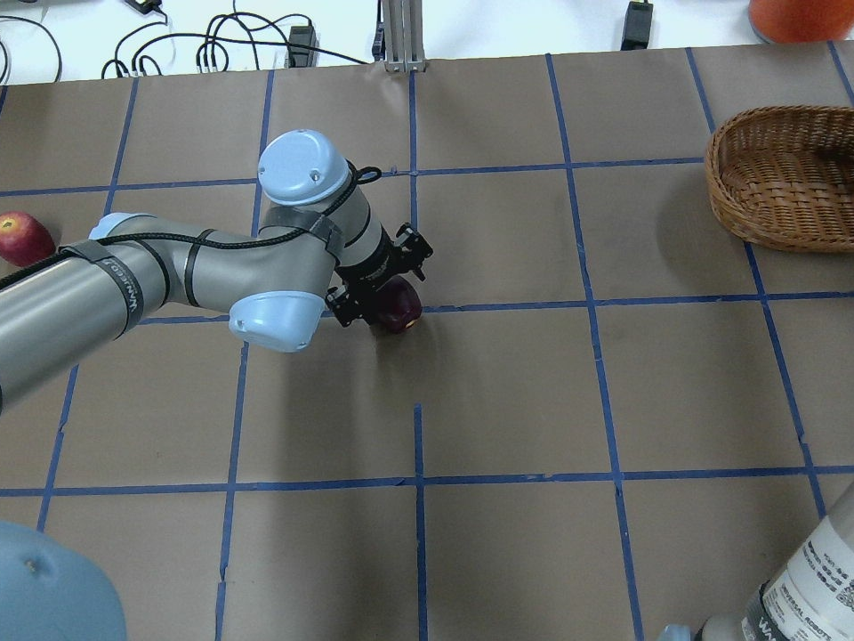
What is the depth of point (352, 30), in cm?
122.4
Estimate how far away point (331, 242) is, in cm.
56.2
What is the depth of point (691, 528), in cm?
74.5
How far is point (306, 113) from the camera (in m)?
1.044
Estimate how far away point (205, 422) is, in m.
0.833
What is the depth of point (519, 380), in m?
0.833
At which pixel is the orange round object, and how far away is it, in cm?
(783, 21), 110.1 cm
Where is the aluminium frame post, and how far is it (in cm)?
(402, 20), 97.2 cm
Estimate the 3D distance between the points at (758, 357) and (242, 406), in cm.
69.6
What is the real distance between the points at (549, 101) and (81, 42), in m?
0.948
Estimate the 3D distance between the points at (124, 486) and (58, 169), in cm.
56.1
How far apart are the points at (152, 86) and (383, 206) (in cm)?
49.1
